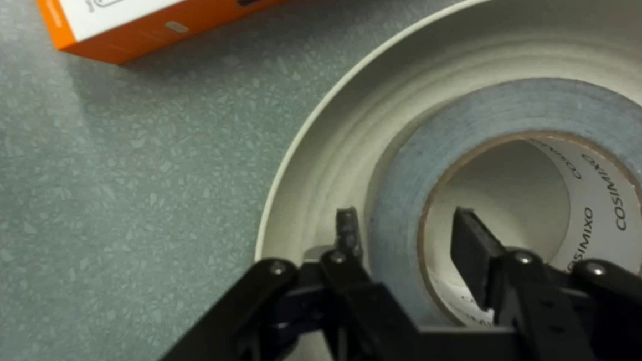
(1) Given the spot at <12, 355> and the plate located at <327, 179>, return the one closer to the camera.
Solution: plate located at <327, 179>
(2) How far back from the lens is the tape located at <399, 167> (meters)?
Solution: 0.149
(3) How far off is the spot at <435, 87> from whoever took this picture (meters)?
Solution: 0.182
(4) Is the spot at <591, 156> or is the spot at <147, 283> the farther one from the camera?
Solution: spot at <147, 283>
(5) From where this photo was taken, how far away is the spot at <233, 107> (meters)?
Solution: 0.206
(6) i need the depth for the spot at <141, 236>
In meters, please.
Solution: 0.220
